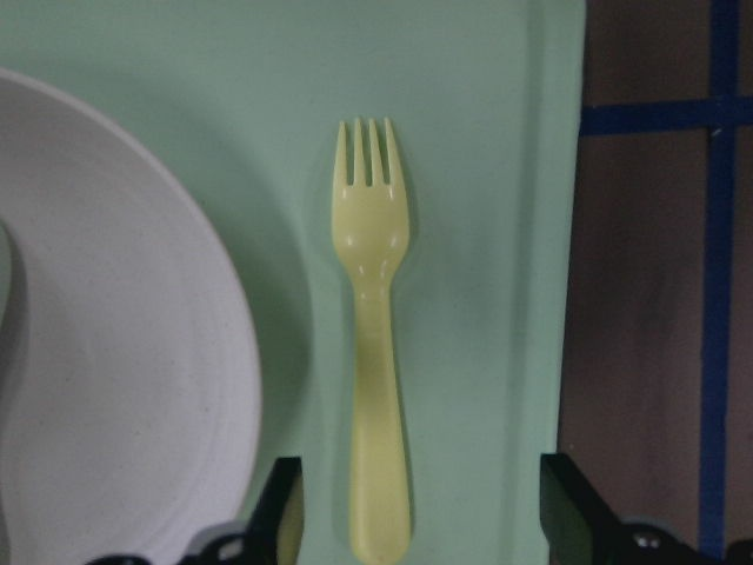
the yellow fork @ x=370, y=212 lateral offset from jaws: left 0.015 meters
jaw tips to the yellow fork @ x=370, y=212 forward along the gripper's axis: 0.038 meters
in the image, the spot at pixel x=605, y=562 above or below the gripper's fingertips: below
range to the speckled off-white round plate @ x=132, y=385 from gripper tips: 0.111 meters
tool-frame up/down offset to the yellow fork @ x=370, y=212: up 0.079 meters
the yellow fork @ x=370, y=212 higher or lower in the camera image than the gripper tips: higher
